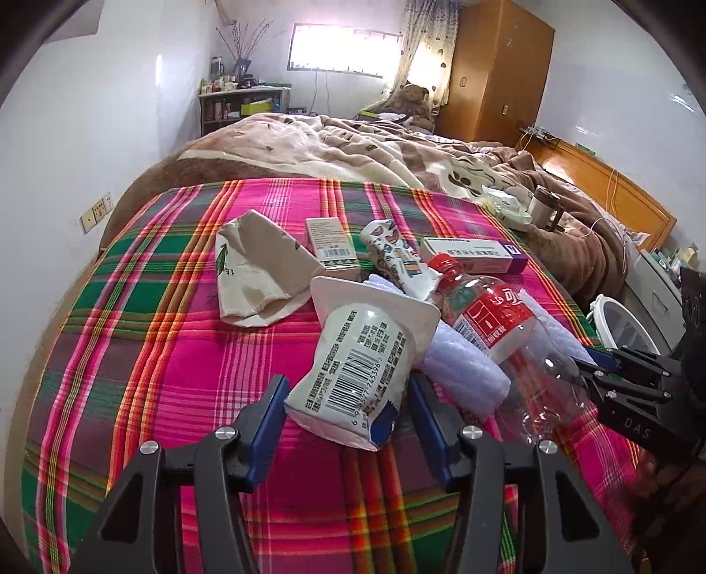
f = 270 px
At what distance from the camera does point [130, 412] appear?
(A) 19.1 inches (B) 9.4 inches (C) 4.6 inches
C
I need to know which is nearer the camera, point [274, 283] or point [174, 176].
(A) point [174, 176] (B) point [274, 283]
B
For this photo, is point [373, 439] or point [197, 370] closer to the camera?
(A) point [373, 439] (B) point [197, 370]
A
